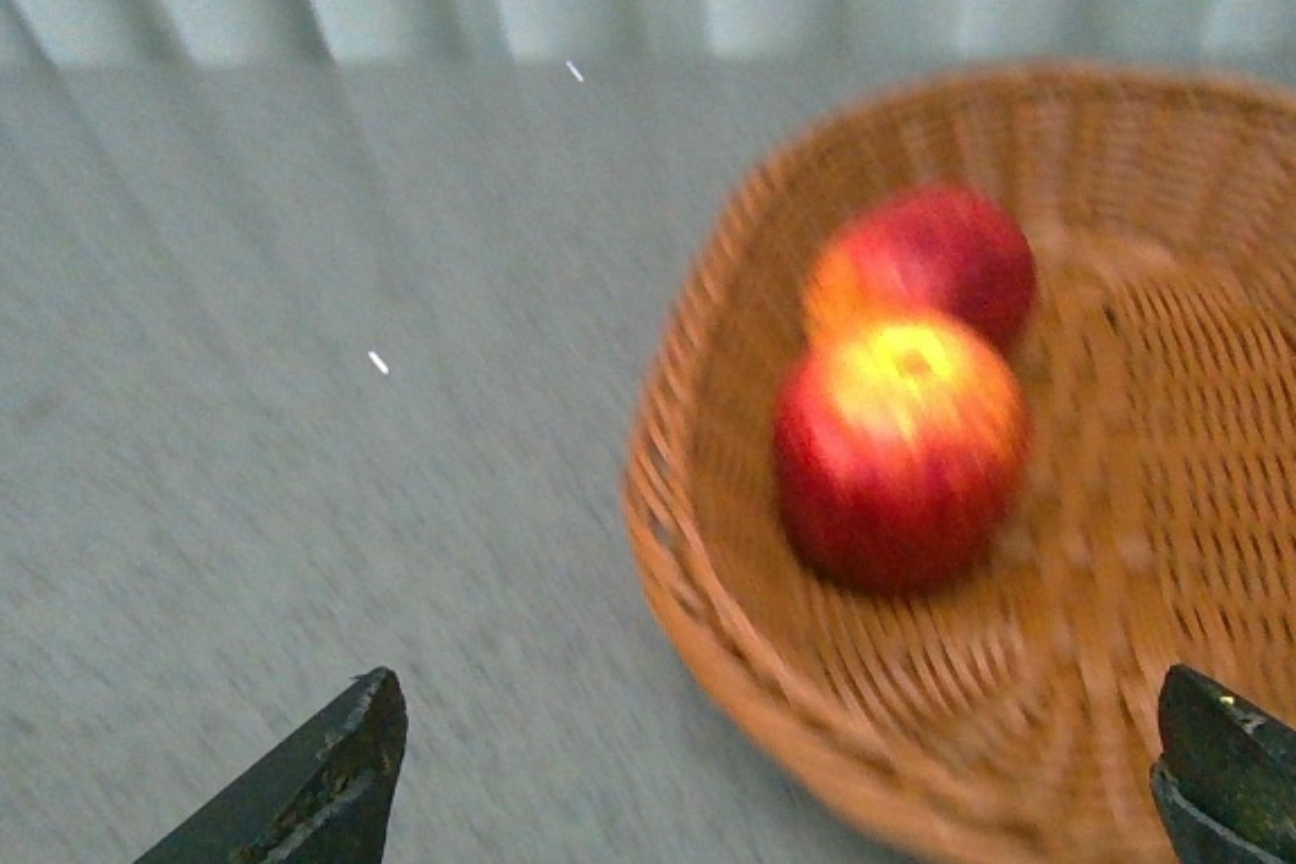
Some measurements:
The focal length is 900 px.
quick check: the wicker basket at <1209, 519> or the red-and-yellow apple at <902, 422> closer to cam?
That would be the red-and-yellow apple.
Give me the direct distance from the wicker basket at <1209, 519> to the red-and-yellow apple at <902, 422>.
About 11.2 cm, straight-line.
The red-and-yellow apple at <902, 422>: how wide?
Around 6.3 cm across.
